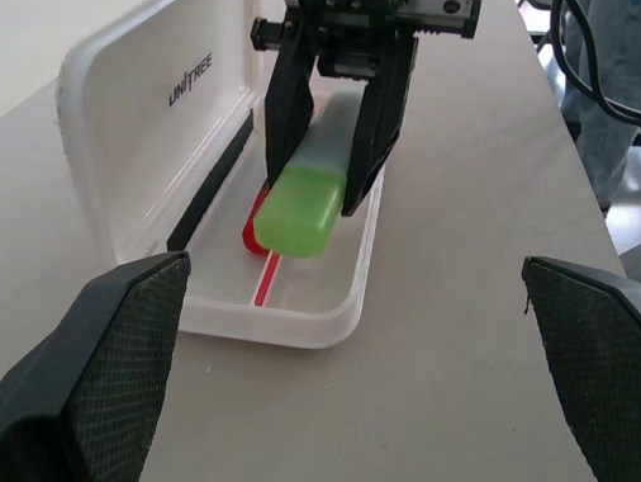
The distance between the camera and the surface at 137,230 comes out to 20.8 cm.
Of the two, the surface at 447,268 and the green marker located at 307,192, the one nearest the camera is the green marker located at 307,192.
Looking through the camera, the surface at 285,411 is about 16.2 cm away.
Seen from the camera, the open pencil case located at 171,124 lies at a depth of 22.2 cm.
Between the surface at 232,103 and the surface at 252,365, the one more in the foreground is the surface at 252,365.
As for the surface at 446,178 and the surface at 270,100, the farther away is the surface at 446,178.
